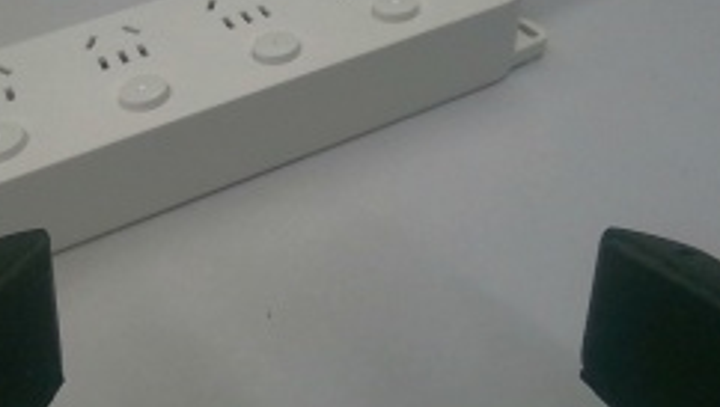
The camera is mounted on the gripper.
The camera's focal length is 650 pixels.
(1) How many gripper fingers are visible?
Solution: Two gripper fingers.
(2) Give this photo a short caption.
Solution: Power strip beyond an open gripper
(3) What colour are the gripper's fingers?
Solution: The gripper's fingers are a very dark, almost black green.
(4) How far apart, point to point, are the strip at pixel (x=200, y=72) and pixel (x=334, y=363)? Reply in plain English.
Solution: Straight line: 93 mm.
(5) Farther one, pixel (x=334, y=363) or pixel (x=587, y=209)? Reply in plain English.
Solution: I think pixel (x=587, y=209).
